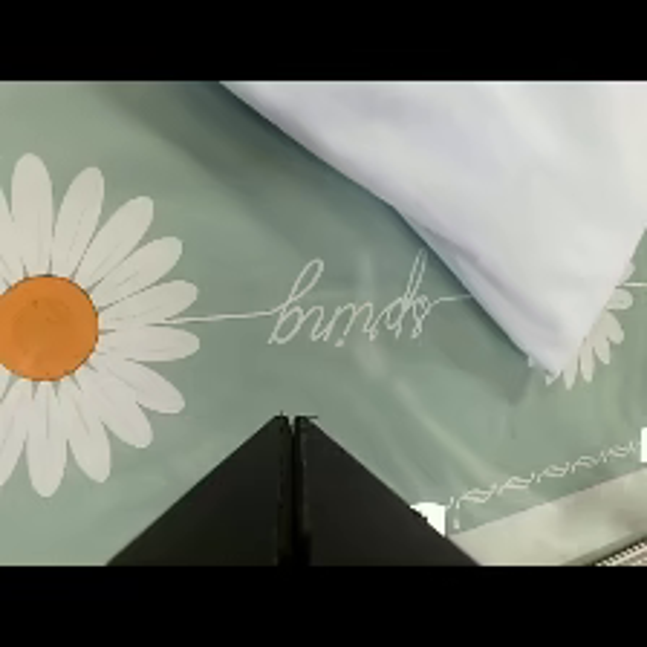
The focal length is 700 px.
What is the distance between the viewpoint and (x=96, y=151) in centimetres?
25.2

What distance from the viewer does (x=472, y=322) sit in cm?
37.2

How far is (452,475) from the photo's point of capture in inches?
14.81

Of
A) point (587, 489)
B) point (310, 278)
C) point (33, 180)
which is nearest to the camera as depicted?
point (33, 180)

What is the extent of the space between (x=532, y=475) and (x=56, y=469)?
0.928 ft

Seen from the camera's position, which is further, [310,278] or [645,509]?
[645,509]

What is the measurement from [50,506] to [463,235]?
0.738 ft

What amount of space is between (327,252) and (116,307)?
0.101m

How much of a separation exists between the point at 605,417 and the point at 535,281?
131mm

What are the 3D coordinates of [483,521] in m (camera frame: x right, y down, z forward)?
(0.104, 0.107, 0.395)

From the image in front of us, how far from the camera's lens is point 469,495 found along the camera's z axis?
38.6cm

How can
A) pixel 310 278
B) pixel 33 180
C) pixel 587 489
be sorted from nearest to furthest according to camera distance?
1. pixel 33 180
2. pixel 310 278
3. pixel 587 489

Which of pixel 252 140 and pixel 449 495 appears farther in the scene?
pixel 449 495

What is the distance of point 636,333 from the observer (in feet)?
1.515

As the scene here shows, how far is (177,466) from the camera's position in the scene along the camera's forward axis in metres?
0.283

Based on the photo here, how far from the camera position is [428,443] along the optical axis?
0.363 meters

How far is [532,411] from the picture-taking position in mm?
410

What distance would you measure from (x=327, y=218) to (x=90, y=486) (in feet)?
0.498

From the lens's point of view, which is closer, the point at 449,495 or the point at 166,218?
the point at 166,218

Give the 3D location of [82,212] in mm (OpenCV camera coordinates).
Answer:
(-79, -44, 251)

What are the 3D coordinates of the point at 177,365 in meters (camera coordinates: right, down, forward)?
(-0.050, 0.012, 0.278)

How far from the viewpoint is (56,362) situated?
0.251 meters

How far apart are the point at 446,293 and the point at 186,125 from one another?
0.160 m
